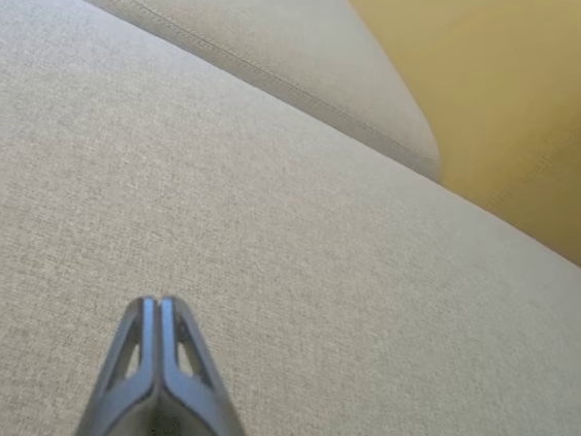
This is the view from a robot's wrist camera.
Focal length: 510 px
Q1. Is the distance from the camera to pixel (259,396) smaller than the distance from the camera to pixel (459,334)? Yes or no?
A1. yes

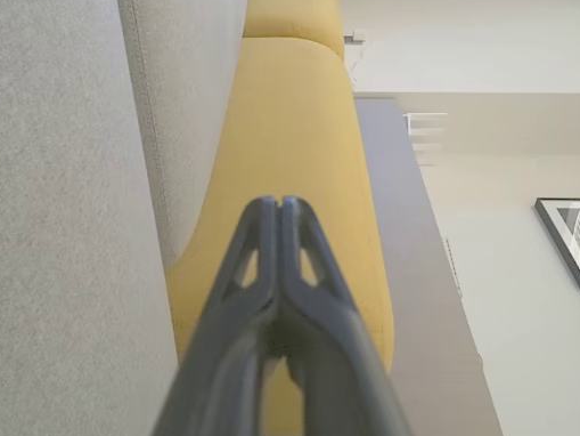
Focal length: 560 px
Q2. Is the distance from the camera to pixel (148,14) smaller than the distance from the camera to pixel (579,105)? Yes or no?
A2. yes

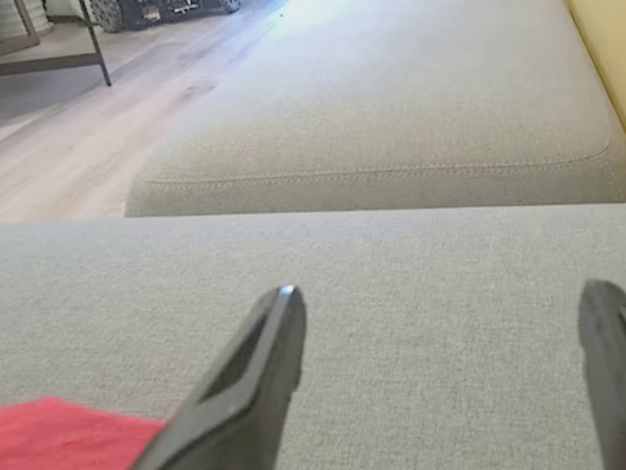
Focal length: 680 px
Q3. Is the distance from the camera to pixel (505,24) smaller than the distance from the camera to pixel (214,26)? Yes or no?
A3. yes

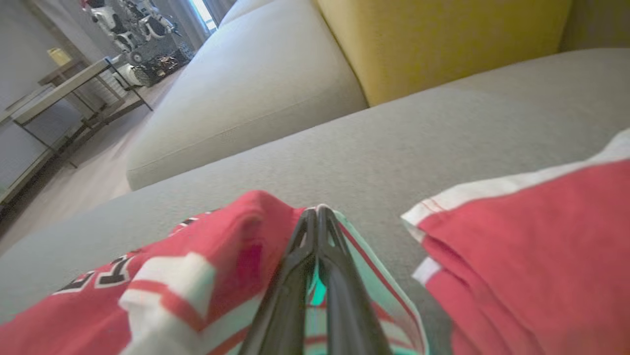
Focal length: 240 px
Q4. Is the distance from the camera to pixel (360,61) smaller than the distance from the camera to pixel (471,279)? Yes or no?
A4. no

